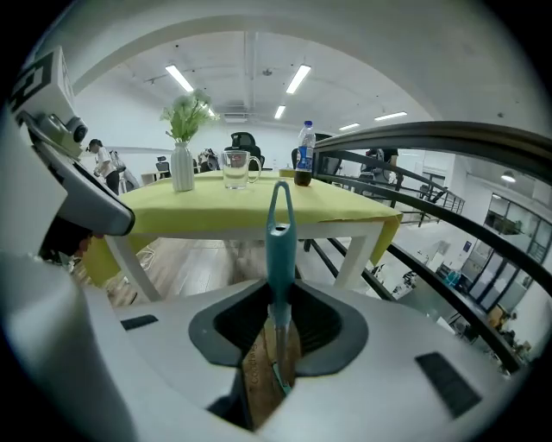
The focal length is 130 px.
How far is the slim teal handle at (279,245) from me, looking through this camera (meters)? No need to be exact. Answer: It's about 0.10 m away.
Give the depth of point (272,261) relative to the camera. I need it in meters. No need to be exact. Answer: It's about 0.10 m away.
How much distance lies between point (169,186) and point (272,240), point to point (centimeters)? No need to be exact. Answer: The distance is about 45 cm.
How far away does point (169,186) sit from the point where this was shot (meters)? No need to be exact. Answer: Looks like 0.34 m.
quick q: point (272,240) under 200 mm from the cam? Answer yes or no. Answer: Yes.
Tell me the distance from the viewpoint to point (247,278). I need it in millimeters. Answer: Close to 963 mm.
